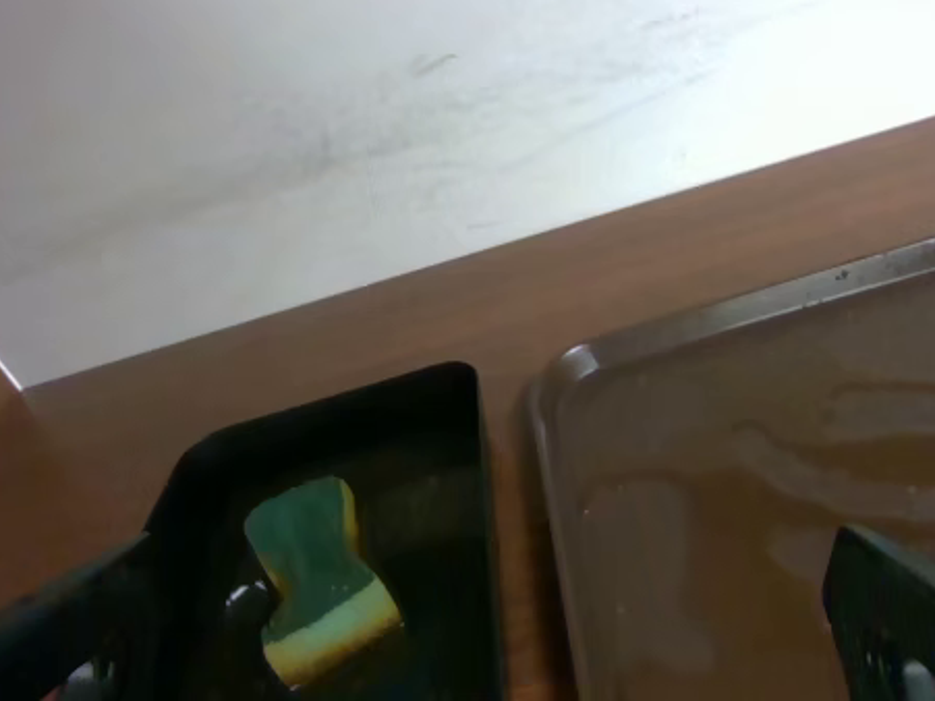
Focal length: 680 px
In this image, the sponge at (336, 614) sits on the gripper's left.
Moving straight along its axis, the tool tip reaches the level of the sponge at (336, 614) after 12.9cm.
